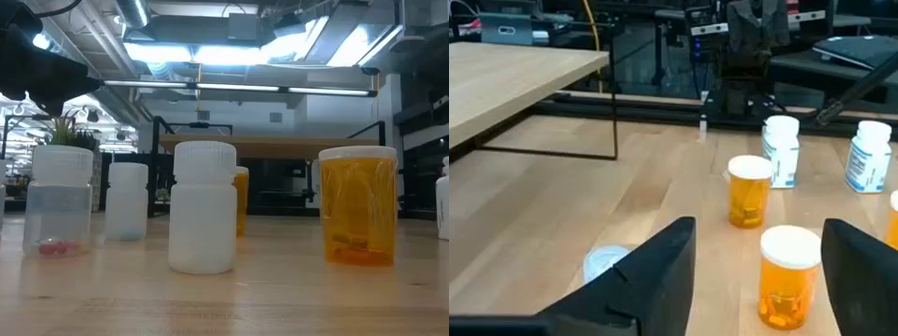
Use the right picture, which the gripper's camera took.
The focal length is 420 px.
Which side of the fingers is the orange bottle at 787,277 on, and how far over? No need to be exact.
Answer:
3 centimeters to the right.
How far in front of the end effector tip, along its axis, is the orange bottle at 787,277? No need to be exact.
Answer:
15 centimeters.
